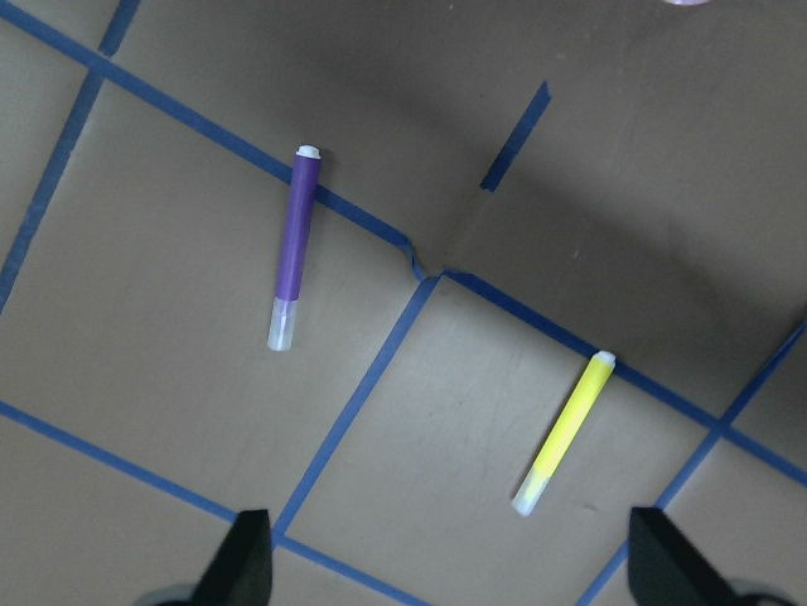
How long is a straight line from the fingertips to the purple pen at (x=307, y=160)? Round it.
25 cm.

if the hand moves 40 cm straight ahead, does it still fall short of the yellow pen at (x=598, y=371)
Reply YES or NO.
NO.

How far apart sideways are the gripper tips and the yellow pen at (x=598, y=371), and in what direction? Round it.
12 cm to the right.

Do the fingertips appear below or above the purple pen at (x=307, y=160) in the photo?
Below.

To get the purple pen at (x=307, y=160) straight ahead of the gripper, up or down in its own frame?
Up.

